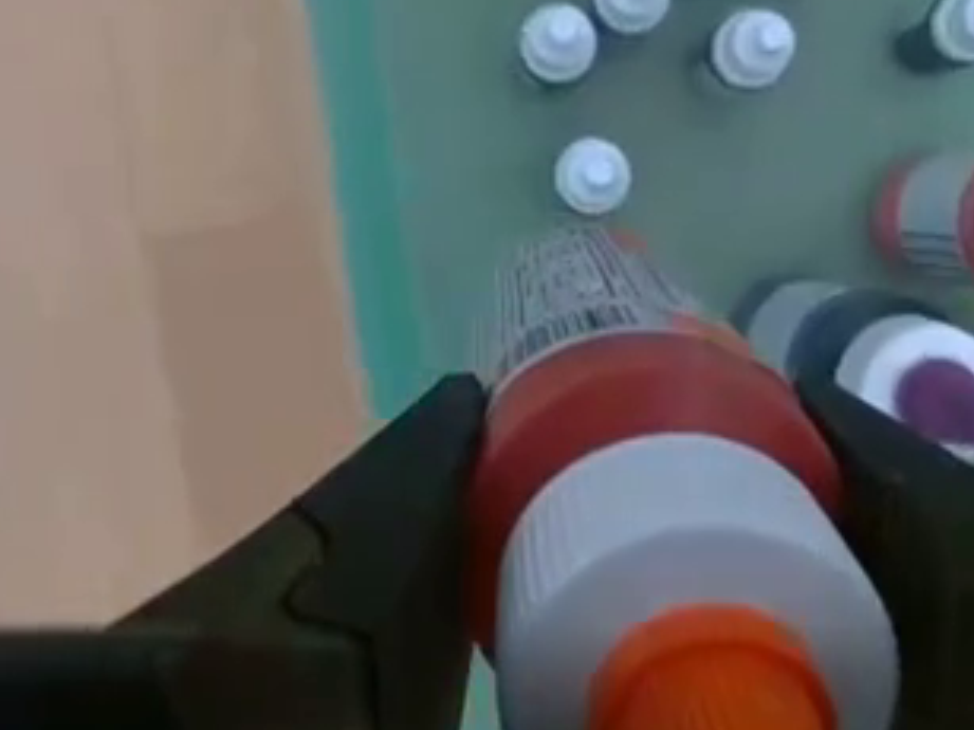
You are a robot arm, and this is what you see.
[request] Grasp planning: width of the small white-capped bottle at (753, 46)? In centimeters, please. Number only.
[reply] 2.1
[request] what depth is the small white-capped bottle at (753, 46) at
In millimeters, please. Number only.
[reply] 239
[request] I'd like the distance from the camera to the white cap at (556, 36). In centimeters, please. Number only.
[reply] 23.7
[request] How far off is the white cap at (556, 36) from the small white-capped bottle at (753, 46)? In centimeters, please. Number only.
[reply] 4.6
